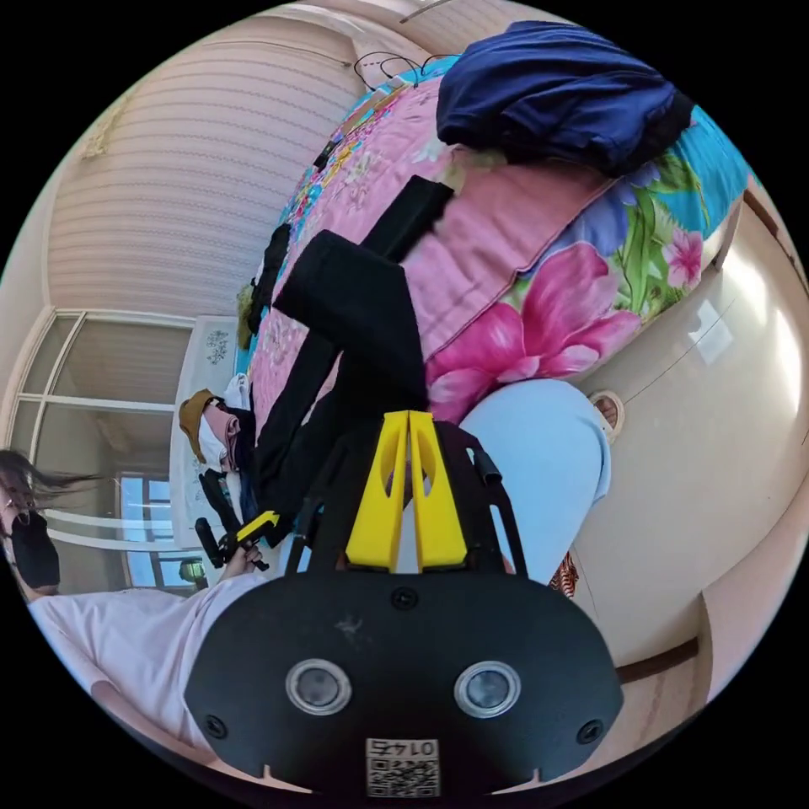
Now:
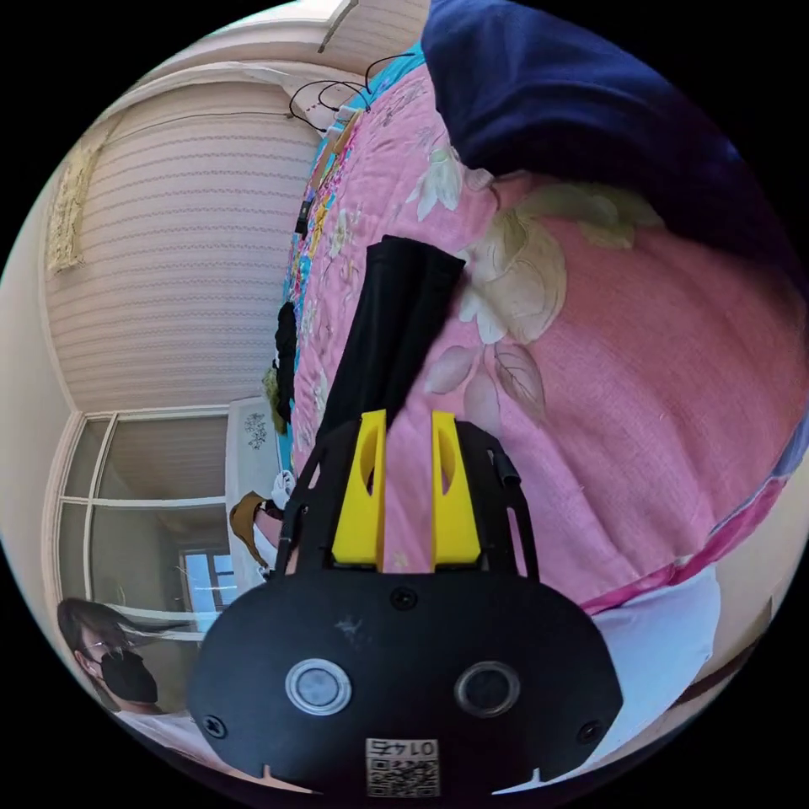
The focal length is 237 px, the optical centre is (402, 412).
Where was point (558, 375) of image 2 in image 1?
[451, 216]
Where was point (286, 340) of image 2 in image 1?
[276, 254]
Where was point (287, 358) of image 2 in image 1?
[272, 271]
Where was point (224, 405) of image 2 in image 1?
[191, 318]
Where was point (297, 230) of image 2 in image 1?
[316, 164]
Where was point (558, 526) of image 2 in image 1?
[444, 278]
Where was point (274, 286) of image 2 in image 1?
[273, 211]
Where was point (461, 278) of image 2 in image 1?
[424, 190]
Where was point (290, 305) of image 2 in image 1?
[287, 226]
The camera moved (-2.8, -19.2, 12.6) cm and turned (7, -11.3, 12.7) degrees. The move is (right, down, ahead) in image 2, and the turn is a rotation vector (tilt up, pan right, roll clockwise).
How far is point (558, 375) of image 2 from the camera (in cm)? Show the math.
Same point in image 1: (451, 216)
Lens distortion: too large to triangulate
Depth: about 10.7 cm
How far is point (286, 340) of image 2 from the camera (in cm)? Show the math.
Same point in image 1: (276, 254)
Lens distortion: too large to triangulate
Depth: about 104.1 cm
